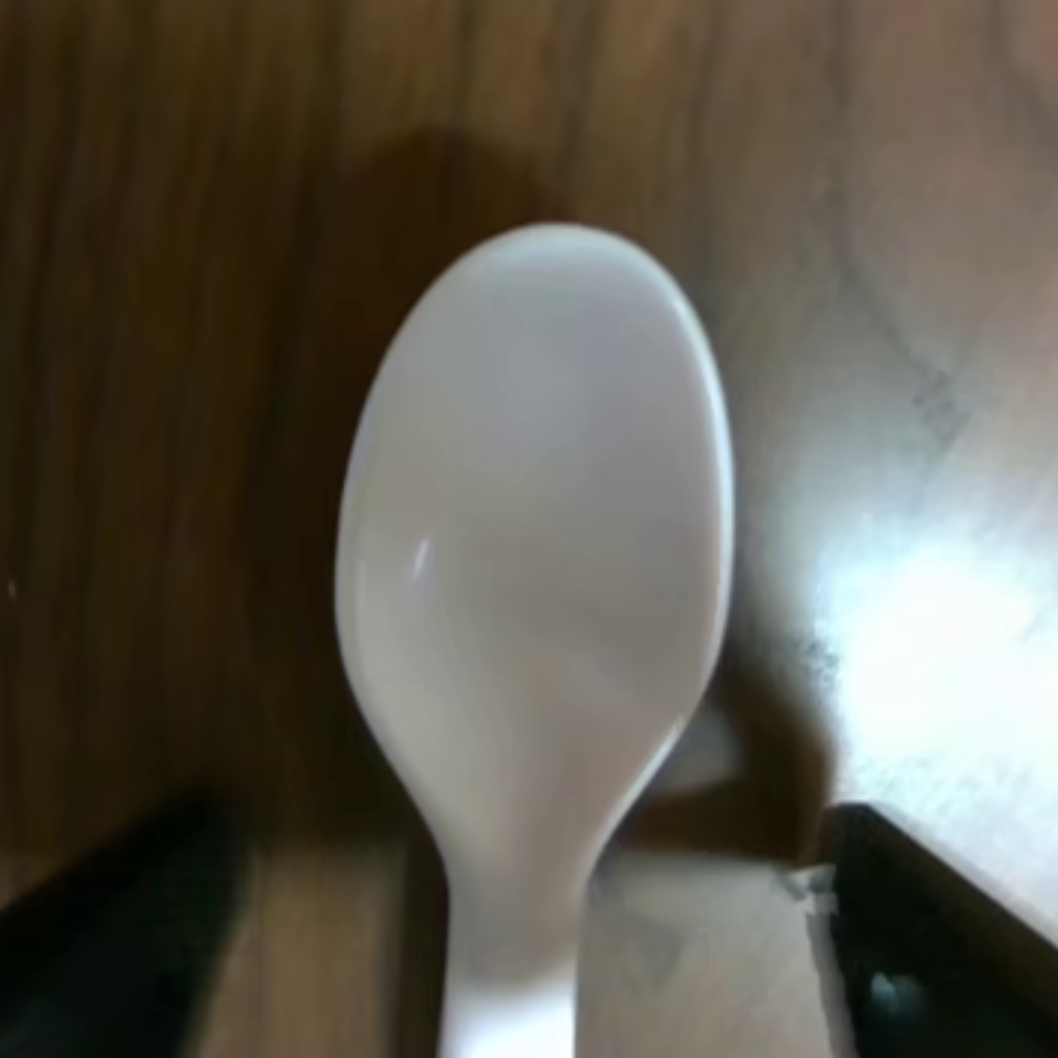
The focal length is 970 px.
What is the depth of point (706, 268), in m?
0.08
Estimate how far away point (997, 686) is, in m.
0.09
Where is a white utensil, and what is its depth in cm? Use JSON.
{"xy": [540, 475], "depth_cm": 8.3}
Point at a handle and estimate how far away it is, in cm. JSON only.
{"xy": [508, 952], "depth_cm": 9.8}
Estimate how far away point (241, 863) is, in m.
0.10
